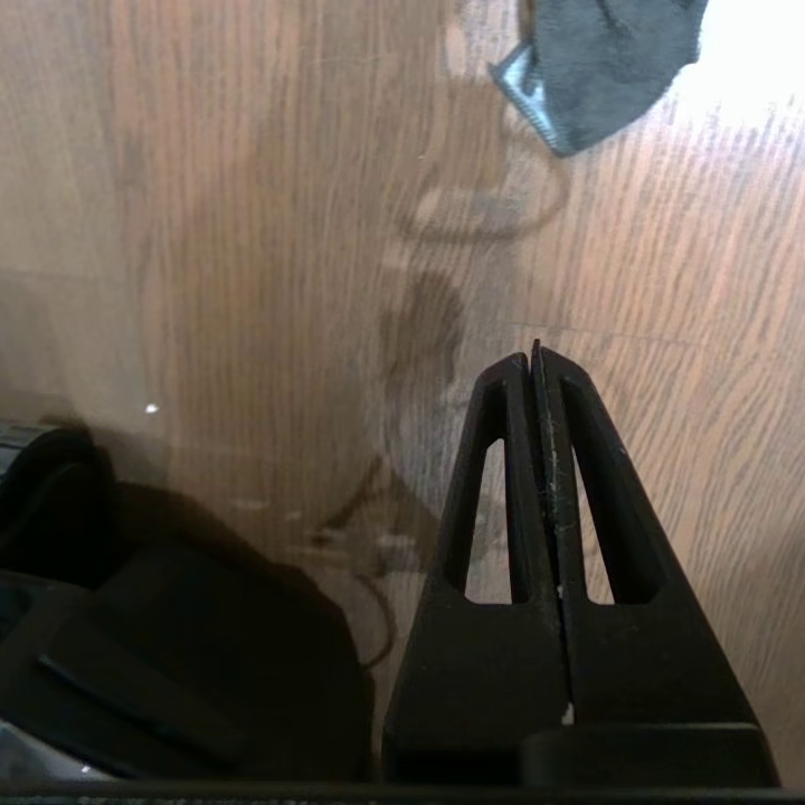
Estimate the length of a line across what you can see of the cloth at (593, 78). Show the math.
Real size ≈ 9.6 cm
Opposite edges: (493, 78), (674, 78)
Size in the image = 674 − 493 = 181 px
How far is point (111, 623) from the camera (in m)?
0.37
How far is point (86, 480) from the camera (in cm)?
50.6
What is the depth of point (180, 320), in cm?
48.3
